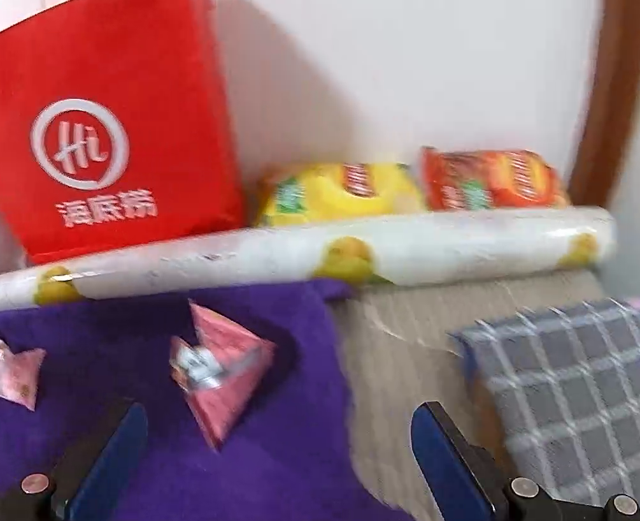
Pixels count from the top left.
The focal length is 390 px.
[request] For my depth test, please say which of the pink pyramid-shaped snack pack at <223, 377> and the duck-print roll at <335, 256> is the farther object.
[A] the duck-print roll
[B] the pink pyramid-shaped snack pack
[reply] A
[request] the camera and the yellow chip bag at <335, 192> less than 30 centimetres apart?
[A] No
[B] Yes
[reply] A
[request] The small pale pink snack packet at <10, 374> from the red Haidilao paper bag at <106, 122>, distance?
[A] 22.1 centimetres
[B] 14.9 centimetres
[reply] A
[request] How far is the duck-print roll at <335, 256> away from the yellow chip bag at <335, 192>?
[A] 23.6 centimetres
[B] 9.6 centimetres
[C] 6.1 centimetres
[D] 15.0 centimetres
[reply] B
[request] Tell me the distance from the viewpoint to the grey checked cloth at <602, 409>.
[A] 21.7 centimetres
[B] 34.7 centimetres
[reply] A
[request] the depth at the small pale pink snack packet at <10, 374>?
[A] 24.1 centimetres
[B] 48.9 centimetres
[reply] A
[request] please estimate depth for the red Haidilao paper bag at <106, 122>
[A] 24.7 centimetres
[B] 14.6 centimetres
[C] 8.7 centimetres
[reply] A
